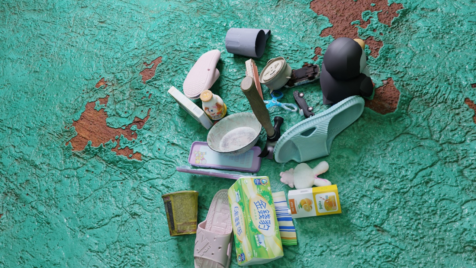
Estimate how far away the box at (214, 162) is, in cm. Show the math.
Opposite edges: (176, 167), (256, 174)
Physical size ≈ 21.9 cm
Apparent size = sqrt((256 - 176)^2 + (174 - 167)^2) = 80 px
Focal length ≈ 340 px
Depth = focal length * physical size / apparent size = 340 * 21.9 / 80 = 93.1 cm
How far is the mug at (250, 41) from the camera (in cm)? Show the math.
Opposite edges: (225, 41), (265, 43)
Physical size ≈ 12.8 cm
Apparent size = sqrt((265 - 225)^2 + (43 - 41)^2) = 40 px
Depth = focal length * physical size / apparent size = 340 * 12.8 / 40 = 108.8 cm
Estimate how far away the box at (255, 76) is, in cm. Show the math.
Opposite edges: (252, 59), (261, 97)
Physical size ≈ 11.4 cm
Apparent size = sqrt((261 - 252)^2 + (97 - 59)^2) = 39 px
Depth = focal length * physical size / apparent size = 340 * 11.4 / 39 = 99.4 cm
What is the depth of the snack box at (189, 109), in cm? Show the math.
Opposite edges: (169, 89), (212, 126)
Physical size ≈ 16.9 cm
Apparent size = sqrt((212 - 169)^2 + (126 - 89)^2) = 57 px
Depth = focal length * physical size / apparent size = 340 * 16.9 / 57 = 100.8 cm
